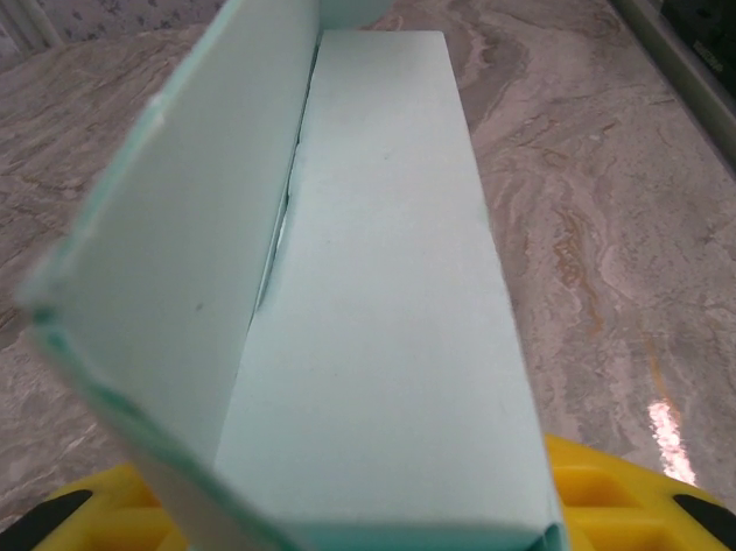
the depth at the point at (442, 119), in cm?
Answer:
10.2 centimeters
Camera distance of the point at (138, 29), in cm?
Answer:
63.6 centimeters
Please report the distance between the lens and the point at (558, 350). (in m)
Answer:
0.174 meters
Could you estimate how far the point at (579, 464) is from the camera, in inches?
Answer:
2.7 inches
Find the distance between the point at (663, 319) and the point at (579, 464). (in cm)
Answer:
13.4 centimeters
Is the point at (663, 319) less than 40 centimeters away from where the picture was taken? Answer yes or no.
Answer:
yes
